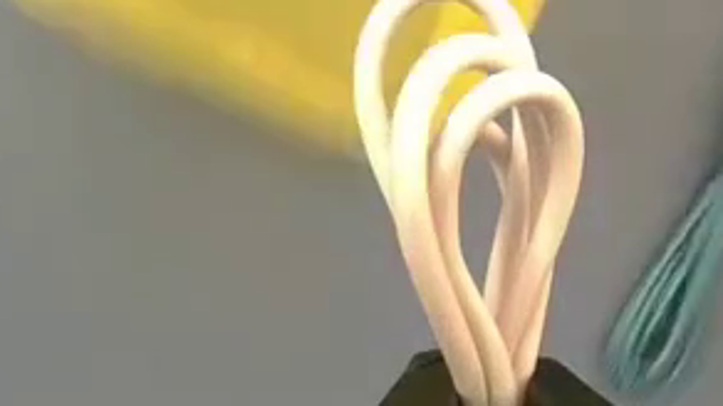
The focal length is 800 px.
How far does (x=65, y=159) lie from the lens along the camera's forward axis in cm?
25.6

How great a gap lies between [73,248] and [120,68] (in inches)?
2.30

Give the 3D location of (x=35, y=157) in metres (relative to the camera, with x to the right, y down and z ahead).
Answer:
(-0.100, -0.014, 0.254)

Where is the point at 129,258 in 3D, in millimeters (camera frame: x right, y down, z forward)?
(-73, 18, 261)

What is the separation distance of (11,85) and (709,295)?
0.264m

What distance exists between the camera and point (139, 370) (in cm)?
26.2

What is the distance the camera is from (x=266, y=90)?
223 mm

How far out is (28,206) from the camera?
253mm

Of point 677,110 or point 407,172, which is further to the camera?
point 677,110

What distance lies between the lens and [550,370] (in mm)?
98

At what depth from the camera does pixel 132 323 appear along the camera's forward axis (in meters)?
0.261

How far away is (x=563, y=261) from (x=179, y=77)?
0.496 feet

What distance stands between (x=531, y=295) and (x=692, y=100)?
0.245m

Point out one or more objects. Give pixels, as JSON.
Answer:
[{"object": "white cable", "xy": [469, 144]}]

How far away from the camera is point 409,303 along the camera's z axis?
0.284 m

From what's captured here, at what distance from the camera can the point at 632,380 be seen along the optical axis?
0.999 feet

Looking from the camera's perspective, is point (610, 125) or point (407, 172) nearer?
point (407, 172)

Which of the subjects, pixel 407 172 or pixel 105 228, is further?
pixel 105 228
